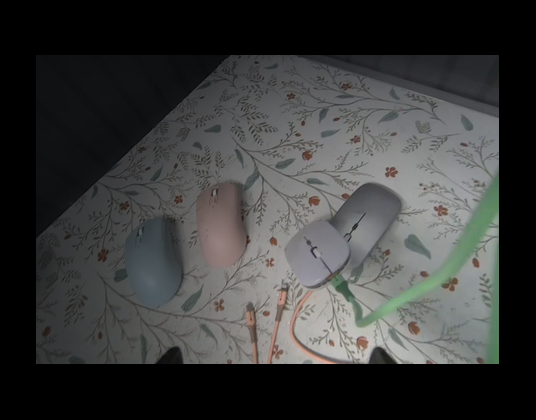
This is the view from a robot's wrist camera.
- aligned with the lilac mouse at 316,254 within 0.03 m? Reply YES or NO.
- NO
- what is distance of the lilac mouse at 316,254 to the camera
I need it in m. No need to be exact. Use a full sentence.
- Measured from the camera, the lilac mouse at 316,254 is 0.27 m away.
